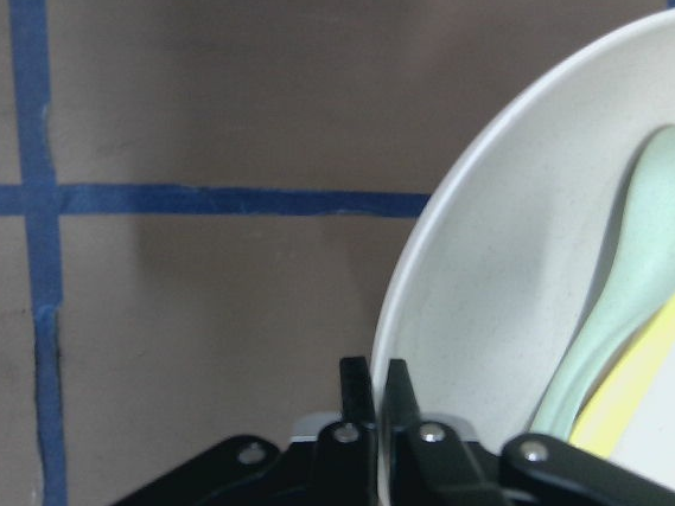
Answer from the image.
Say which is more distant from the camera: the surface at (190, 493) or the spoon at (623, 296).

Looks like the spoon at (623, 296).

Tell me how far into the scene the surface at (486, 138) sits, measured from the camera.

It's about 13.3 centimetres away.

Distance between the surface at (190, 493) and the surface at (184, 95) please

My estimate is 13.1 centimetres.

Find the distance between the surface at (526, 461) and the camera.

10.3 centimetres or so.

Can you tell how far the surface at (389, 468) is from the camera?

Close to 12.7 centimetres.

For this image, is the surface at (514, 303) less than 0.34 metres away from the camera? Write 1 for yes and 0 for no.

1

